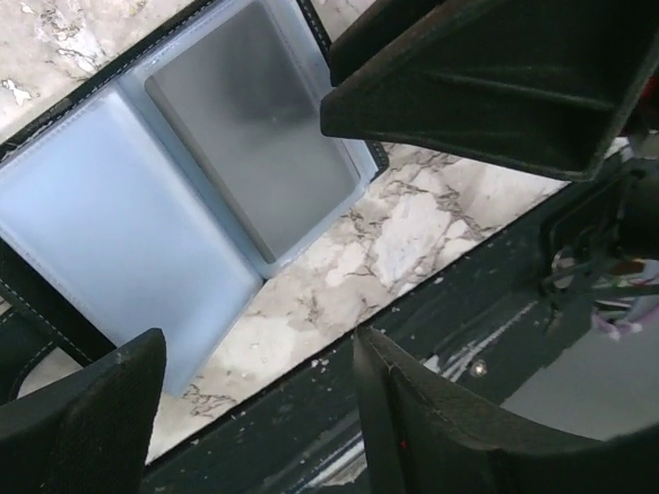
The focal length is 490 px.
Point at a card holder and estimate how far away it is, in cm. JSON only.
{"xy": [106, 221], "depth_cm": 16.0}
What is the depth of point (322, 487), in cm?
26.5
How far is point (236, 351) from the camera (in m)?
0.219
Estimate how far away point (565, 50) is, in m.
0.124
